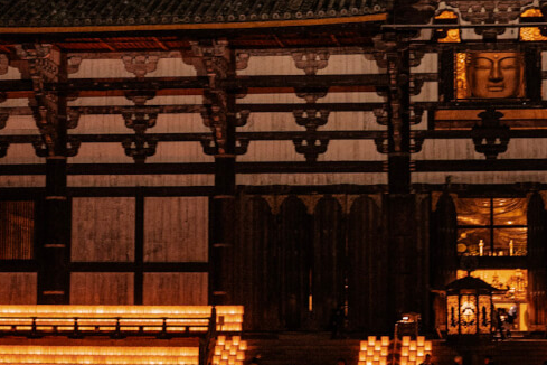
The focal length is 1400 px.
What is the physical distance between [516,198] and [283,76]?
6151 mm

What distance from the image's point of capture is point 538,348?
29.3 meters

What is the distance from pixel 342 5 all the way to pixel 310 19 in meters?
1.17

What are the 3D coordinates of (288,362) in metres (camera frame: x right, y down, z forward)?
(0.31, 3.85, 30.21)

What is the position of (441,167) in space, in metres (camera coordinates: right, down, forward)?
(3.91, -0.36, 32.73)

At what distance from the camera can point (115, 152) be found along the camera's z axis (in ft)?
112

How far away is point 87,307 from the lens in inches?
1304

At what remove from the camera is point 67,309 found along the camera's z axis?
32.8 m

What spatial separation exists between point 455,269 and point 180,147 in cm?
720

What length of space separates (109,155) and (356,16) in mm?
7608

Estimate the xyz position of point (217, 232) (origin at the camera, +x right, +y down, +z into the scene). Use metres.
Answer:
(-1.32, 1.17, 32.85)

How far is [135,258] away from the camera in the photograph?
33.7 m

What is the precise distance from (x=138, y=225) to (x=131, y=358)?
4349 mm

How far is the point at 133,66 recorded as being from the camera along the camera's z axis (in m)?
33.8

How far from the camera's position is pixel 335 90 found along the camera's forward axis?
109 feet

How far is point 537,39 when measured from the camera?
105 ft

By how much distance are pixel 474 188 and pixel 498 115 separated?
1.76 m

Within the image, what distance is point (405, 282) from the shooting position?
103 feet
